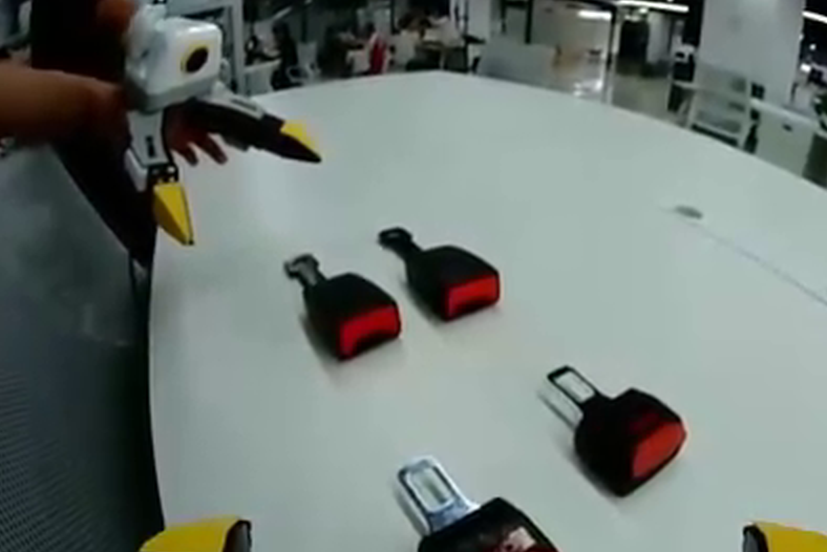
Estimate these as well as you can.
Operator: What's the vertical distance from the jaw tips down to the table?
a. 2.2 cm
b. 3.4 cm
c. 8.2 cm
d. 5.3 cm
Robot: c
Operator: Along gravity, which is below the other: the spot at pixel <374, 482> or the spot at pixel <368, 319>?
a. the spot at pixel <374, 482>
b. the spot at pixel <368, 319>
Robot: a
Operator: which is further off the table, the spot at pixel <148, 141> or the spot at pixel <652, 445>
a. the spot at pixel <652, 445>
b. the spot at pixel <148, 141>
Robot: b
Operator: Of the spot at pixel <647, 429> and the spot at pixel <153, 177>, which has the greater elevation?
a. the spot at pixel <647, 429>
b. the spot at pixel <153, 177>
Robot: b
